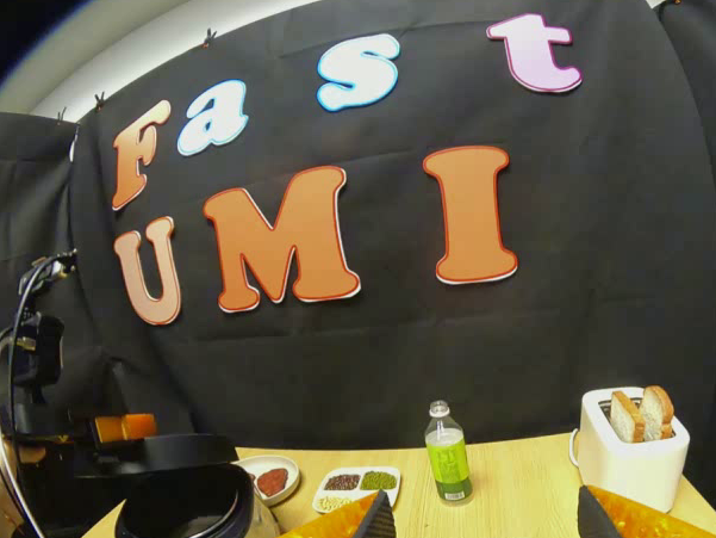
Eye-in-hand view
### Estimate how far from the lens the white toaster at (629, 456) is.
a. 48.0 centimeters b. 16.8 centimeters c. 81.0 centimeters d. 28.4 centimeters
d. 28.4 centimeters

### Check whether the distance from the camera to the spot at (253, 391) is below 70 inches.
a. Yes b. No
a. Yes

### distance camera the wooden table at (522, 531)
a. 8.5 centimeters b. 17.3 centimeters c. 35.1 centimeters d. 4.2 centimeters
c. 35.1 centimeters

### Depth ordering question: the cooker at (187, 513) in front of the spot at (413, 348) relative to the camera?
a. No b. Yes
b. Yes

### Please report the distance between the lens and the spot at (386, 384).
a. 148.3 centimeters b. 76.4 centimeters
b. 76.4 centimeters

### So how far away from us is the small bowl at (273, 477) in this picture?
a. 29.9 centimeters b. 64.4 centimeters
b. 64.4 centimeters

